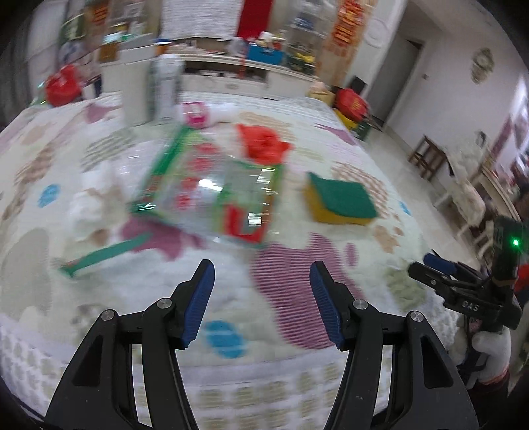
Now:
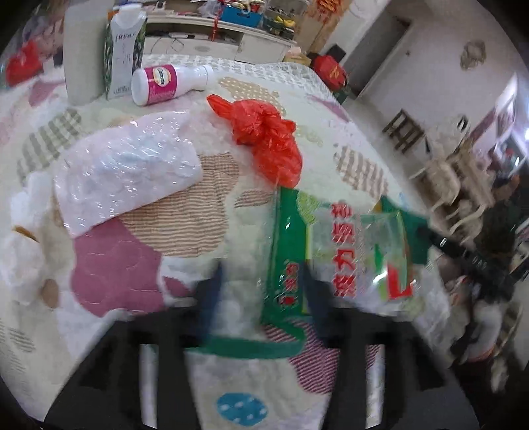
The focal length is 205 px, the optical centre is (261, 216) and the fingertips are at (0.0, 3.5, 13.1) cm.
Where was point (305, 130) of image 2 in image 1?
[308, 151]
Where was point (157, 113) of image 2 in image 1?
[192, 135]
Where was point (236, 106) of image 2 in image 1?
[246, 131]
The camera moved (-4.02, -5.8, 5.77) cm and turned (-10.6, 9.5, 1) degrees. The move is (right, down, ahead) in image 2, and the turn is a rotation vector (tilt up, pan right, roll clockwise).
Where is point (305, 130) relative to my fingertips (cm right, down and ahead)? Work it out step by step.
Same point in image 1: (308, 151)
Lens distortion: small
Without the rotation = (308, 151) rotated by (10.6, -9.5, -1) degrees = (274, 108)
Shift in x = 274 - 305 = -31 px
Pixels from centre = 274 - 261 = 13 px
Depth = (focal length * move right - pixels from centre * move ahead) / shift = (205 * (-4.02) - 13 * 5.77) / (-31) = (-824.1 - 75.01) / (-31) = -899.11 / (-31) = 29.0 cm
Right of the camera ~ 6.8 cm
Down from the camera ~ -13.3 cm
Offset = (right, down, depth) - fingertips = (6.8, -13.3, 29.0) - (0.0, 3.5, 13.1) = (6.8, -16.8, 15.9) cm
Is that point where the fingertips would close? no
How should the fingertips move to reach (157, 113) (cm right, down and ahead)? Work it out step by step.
Same point in image 1: (192, 135)
Lens distortion: too large to triangulate
Depth ~ 13.3 cm
Right of the camera ~ -8.4 cm
Down from the camera ~ -8.2 cm
Offset = (right, down, depth) - fingertips = (-8.4, -8.2, 13.3) - (0.0, 3.5, 13.1) = (-8.4, -11.7, 0.2) cm
Is that point where the fingertips would close? no
